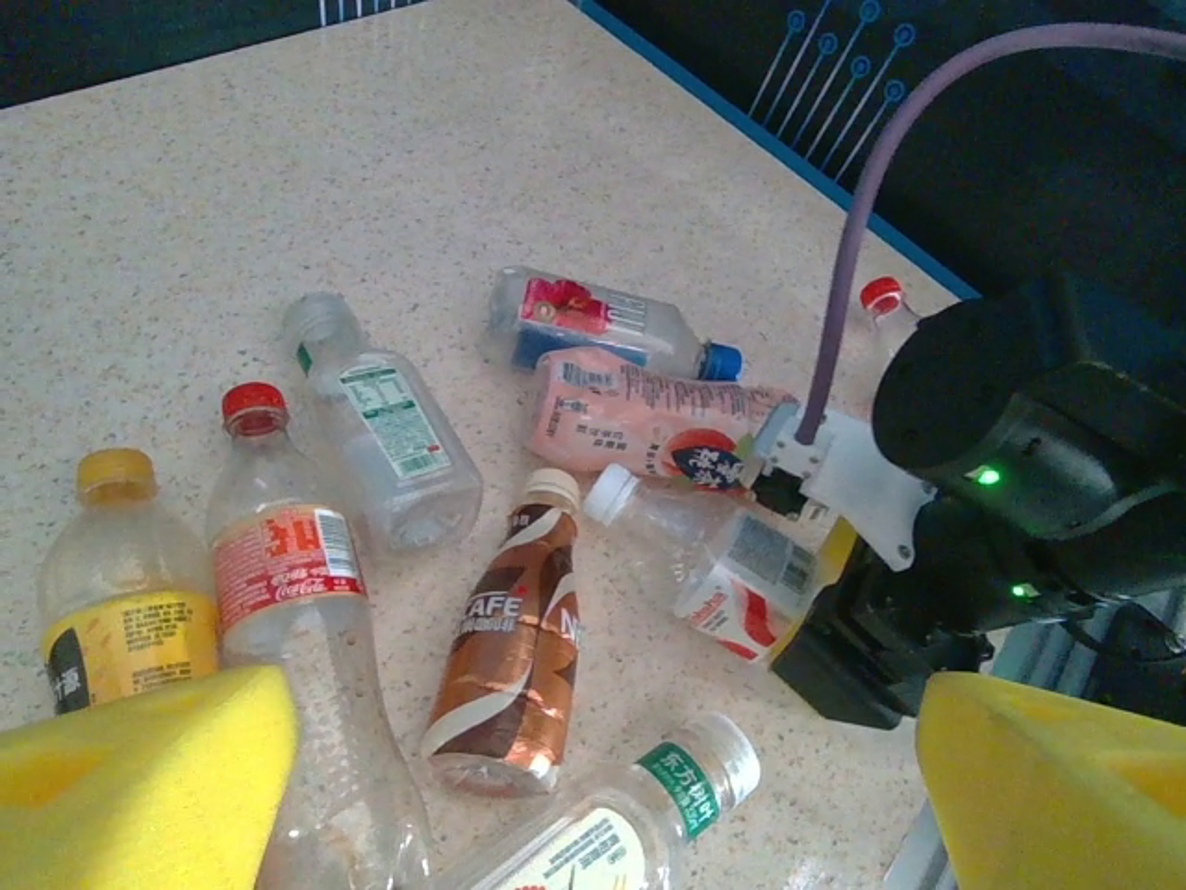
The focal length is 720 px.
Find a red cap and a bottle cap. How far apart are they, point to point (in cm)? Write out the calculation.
Red cap: pixel (245, 397), depth ≈ 36.0 cm
Bottle cap: pixel (616, 483), depth ≈ 38.9 cm
Difference in the image plane ≈ 19.2 cm
Depth difference = 38.9 - 36.0 = 2.9 cm
Straight-line distance = √(difference in the image plane² + depth difference²) = √(19.2² + 2.9²) = 19.4 cm
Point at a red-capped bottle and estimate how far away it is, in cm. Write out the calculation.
Pixel: (293, 610)
Edges: (224, 651), (370, 629)
Size in pixels = √((370 - 224)² + (651 - 629)²) = 148 px
Real size ≈ 5.9 cm
Distance = focal length × real size / size in pixels = 720 × 5.9 / 148 = 28.7 cm
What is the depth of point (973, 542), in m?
0.259
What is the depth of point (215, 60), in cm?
54.9
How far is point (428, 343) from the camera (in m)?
0.459
